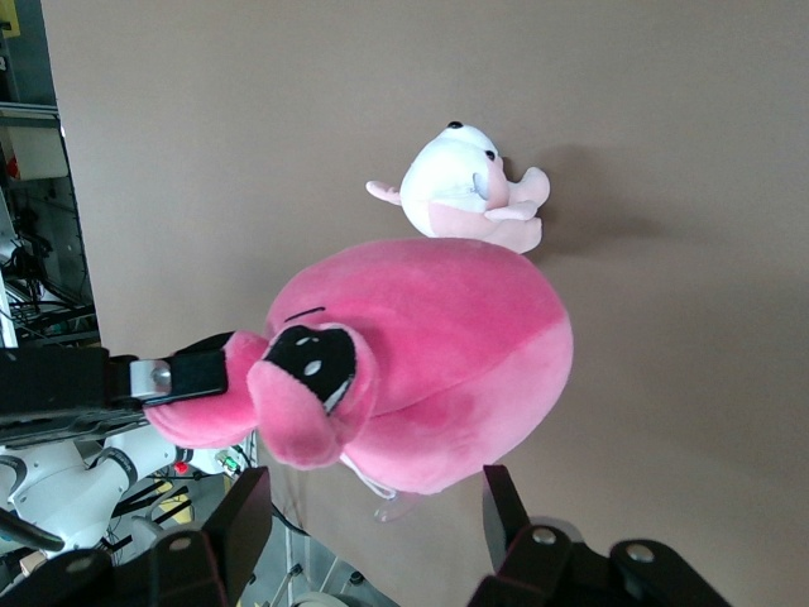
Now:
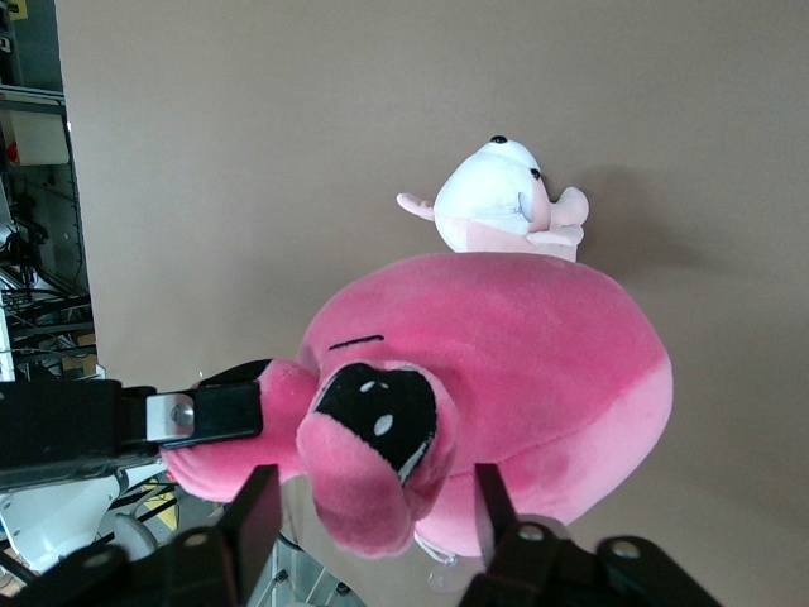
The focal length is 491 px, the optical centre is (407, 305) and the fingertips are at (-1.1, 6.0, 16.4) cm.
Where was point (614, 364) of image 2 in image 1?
[512, 323]
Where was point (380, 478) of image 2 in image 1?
[308, 405]
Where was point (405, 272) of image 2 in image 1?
[348, 256]
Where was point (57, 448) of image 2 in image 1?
[59, 398]
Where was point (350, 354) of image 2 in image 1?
[297, 322]
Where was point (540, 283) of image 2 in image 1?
[455, 260]
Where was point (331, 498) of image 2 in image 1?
[270, 421]
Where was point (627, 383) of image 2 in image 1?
[523, 338]
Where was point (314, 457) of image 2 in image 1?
[258, 392]
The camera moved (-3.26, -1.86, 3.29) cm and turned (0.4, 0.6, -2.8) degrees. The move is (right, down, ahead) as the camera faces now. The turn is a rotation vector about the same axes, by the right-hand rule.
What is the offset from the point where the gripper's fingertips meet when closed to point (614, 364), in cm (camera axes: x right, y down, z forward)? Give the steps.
In image 1: (512, 323)
Lens distortion: small
Corrected for the turn = (512, 323) rotated by (-0.4, -0.6, 2.8) degrees = (506, 331)
Disparity in x = 506 − 614 = -108 px
Pixels from centre = 506 − 407 = 99 px
Depth = (focal length × move right − pixels from centre × move ahead) ÷ disparity = (491 × (-3.26) − 99 × 3.29) ÷ (-108) = (-1600.66 − 325.71) ÷ (-108) = -1926.37 ÷ (-108) = 17.8 cm
Right of the camera = (x − centre x) × depth ÷ focal length = (614 − 407) × 17.8 ÷ 491 = 7.5 cm
Down from the camera = (y − centre y) × depth ÷ focal length = (364 − 305) × 17.8 ÷ 491 = 2.1 cm
From the fingertips = (right, down, depth) − fingertips = (7.5, 2.1, 17.8) − (-1.1, 6.0, 16.4) = (8.6, -3.9, 1.4) cm
If I closed now, would that point be between the fingertips? no
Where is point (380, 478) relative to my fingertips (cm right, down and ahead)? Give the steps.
In image 1: (308, 405)
Lens distortion: small
Corrected for the turn = (308, 405) rotated by (-0.4, -0.6, 2.8) degrees = (298, 404)
Disparity in x = 298 − 380 = -82 px
Pixels from centre = 298 − 407 = -109 px
Depth = (focal length × move right − pixels from centre × move ahead) ÷ disparity = (491 × (-3.26) − (-109) × 3.29) ÷ (-82) = (-1600.66 − (-358.61)) ÷ (-82) = -1242.05 ÷ (-82) = 15.1 cm
Right of the camera = (x − centre x) × depth ÷ focal length = (380 − 407) × 15.1 ÷ 491 = -0.8 cm
Down from the camera = (y − centre y) × depth ÷ focal length = (478 − 305) × 15.1 ÷ 491 = 5.3 cm
From the fingertips = (right, down, depth) − fingertips = (-0.8, 5.3, 15.1) − (-1.1, 6.0, 16.4) = (0.3, -0.7, -1.3) cm
If I closed now, would that point be between the fingertips? yes
